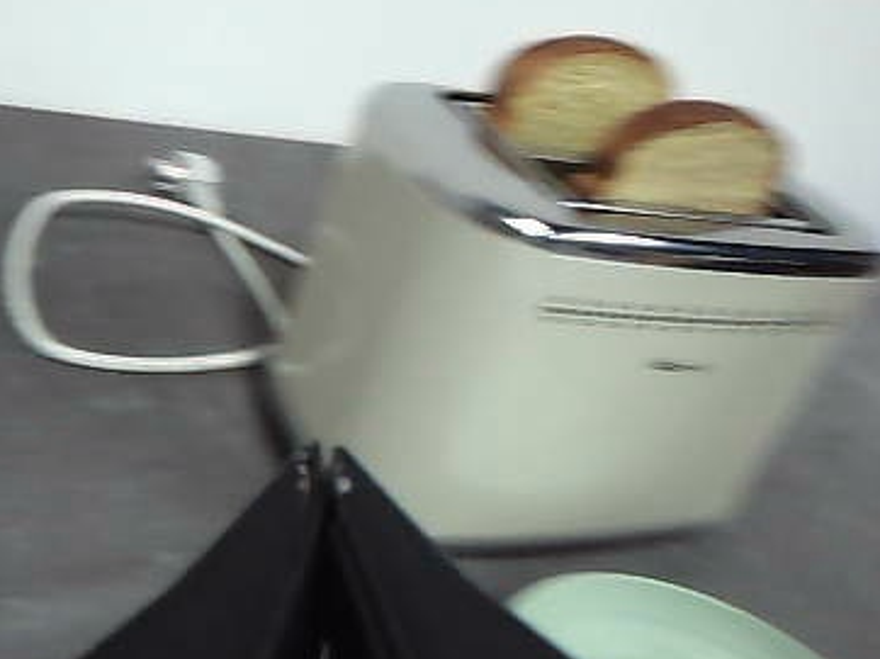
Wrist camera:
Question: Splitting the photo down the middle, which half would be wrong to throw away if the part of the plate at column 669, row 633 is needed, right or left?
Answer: right

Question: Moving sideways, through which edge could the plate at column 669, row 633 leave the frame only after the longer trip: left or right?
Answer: left

